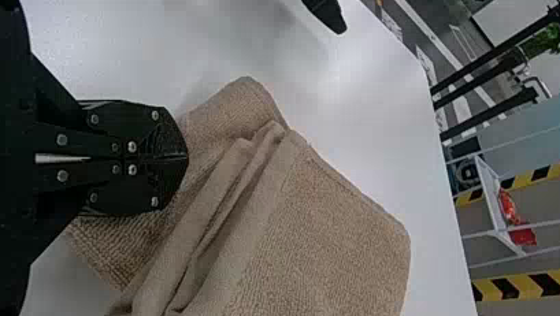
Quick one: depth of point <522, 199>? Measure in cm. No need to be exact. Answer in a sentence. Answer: From where the picture was taken, point <522, 199> is about 180 cm away.
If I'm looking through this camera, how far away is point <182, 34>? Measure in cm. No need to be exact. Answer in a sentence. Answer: Seen from the camera, point <182, 34> lies at a depth of 25 cm.
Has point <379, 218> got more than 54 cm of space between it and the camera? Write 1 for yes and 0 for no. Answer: 0
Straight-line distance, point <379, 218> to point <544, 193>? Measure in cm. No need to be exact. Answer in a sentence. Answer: The real-world distance between point <379, 218> and point <544, 193> is approximately 207 cm.
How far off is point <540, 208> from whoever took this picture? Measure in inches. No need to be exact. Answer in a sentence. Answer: Measured from the camera, point <540, 208> is 67 in away.
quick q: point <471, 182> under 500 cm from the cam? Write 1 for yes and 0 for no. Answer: 1
